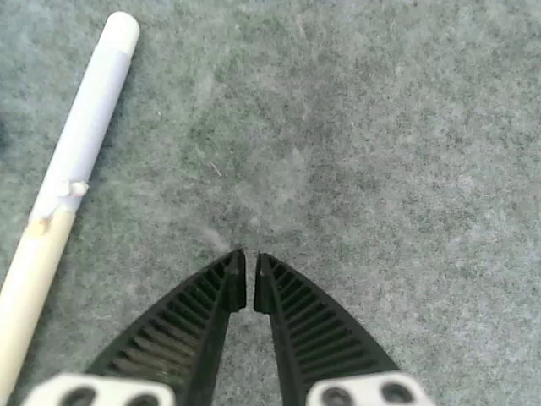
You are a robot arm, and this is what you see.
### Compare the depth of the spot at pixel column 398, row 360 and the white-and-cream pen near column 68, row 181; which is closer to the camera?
white-and-cream pen near column 68, row 181

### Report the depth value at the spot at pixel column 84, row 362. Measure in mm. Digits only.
125

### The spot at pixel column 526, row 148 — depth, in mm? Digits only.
192

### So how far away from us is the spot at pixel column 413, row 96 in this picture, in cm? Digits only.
17.6

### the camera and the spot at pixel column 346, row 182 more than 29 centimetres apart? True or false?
false

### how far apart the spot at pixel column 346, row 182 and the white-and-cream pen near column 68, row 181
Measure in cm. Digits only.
10.3

